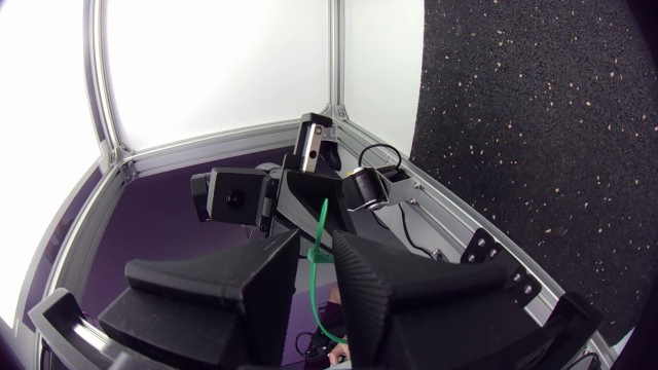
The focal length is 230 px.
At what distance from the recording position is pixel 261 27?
0.573 m

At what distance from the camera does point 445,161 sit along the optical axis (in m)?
0.389

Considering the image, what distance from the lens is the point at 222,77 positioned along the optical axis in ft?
1.990

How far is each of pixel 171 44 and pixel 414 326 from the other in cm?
74.9

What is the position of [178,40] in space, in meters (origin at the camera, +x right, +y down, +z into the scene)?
(-0.402, -0.379, 0.497)

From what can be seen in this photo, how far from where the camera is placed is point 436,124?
392mm

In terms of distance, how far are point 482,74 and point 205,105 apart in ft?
2.274

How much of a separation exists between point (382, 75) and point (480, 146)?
0.310 metres

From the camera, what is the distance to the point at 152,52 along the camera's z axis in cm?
47.9

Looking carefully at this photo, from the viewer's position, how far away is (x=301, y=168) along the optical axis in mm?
190

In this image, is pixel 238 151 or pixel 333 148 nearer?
pixel 238 151

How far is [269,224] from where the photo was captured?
0.191m

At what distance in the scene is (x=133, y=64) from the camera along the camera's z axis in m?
0.466

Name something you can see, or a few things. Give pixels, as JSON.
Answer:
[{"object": "mat", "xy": [535, 122]}, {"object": "tie", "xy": [323, 222]}]

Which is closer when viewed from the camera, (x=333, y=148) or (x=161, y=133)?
(x=161, y=133)

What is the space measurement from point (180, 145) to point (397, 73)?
0.620 m

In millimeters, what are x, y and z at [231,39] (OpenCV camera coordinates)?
(-252, -386, 561)

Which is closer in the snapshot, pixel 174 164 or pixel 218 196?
pixel 218 196
